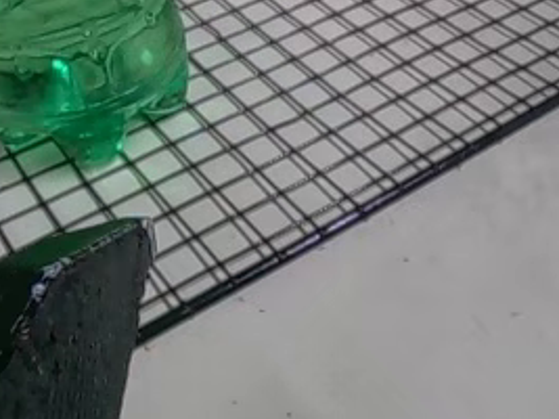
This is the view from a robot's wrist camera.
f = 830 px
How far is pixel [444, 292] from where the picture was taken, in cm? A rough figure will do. 19 cm
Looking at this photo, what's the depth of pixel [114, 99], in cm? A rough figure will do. 22 cm
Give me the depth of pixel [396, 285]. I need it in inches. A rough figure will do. 7 in
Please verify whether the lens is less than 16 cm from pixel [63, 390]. yes
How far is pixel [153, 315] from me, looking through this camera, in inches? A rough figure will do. 8 in
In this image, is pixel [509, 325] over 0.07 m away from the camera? yes
